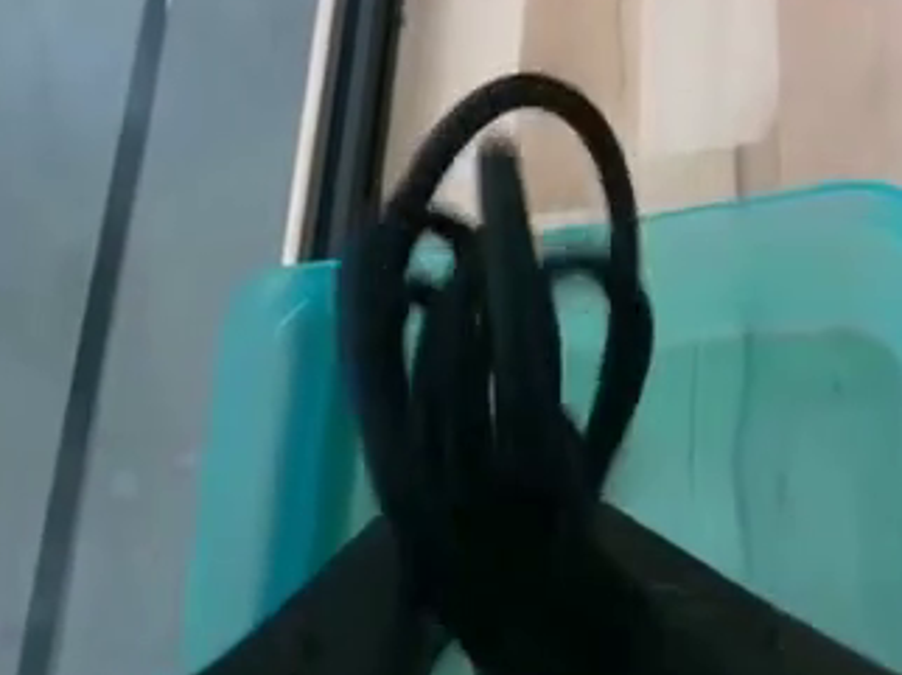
How far ahead of your fingertips is the teal bin @ <791, 455>, counting only the way the gripper faces in inches? A rough figure will do. Number only.
Answer: 5
In order to align with the teal bin @ <791, 455>, should the arm translate left or right?
Answer: right
